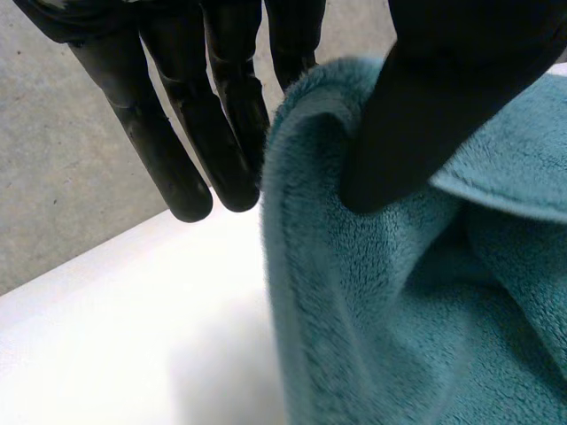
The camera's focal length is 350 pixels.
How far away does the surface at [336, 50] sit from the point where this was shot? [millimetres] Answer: approximately 796 mm
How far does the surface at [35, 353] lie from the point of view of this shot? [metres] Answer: approximately 0.384 m
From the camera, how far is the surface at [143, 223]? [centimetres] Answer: approximately 64.8 cm
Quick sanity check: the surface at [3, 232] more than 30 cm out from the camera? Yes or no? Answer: yes
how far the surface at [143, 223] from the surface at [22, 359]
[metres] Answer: approximately 0.304 m
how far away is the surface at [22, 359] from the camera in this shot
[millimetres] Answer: approximately 382 mm
